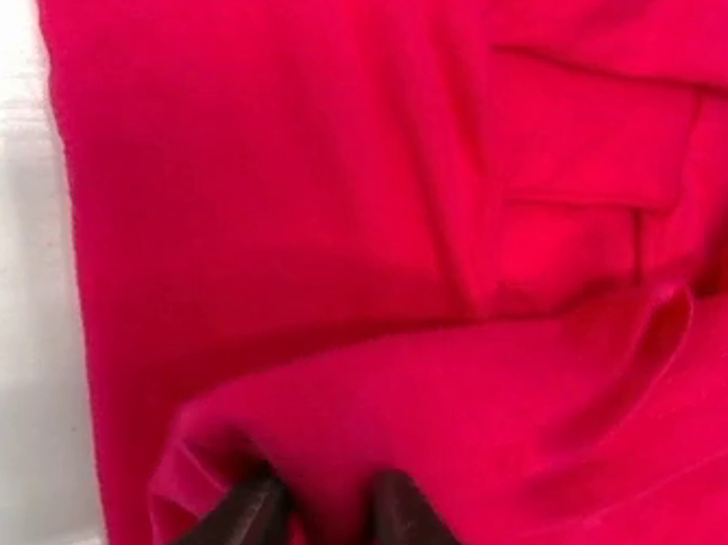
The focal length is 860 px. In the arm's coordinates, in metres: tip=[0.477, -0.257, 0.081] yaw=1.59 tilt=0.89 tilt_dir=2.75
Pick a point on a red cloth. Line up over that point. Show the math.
Red cloth: pixel (467, 149)
Going straight down, the gripper lands at: (319, 477)
Offset right in the picture ≈ 0.047 m
Offset up in the picture ≈ 0.066 m
Picture right, in the arm's axes = (cos(yaw), sin(yaw)) = (cos(1.59), sin(1.59)) = (-0.019, 1.000)
Picture up, in the arm's axes = (-sin(yaw), cos(yaw)) = (-1.000, -0.019)
Move = offset right × picture right + offset up × picture up = 0.047 × (-0.019, 1.000) + 0.066 × (-1.000, -0.019) = (-0.067, 0.046) m
New position = tip + move = (0.477, -0.257) + (-0.067, 0.046) = (0.410, -0.211) m
Distance to move = √((-0.067)² + 0.046²) = 0.081 m
Lined up before moving (within 0.02 m)? 0.081 ≥ 0.02, so no
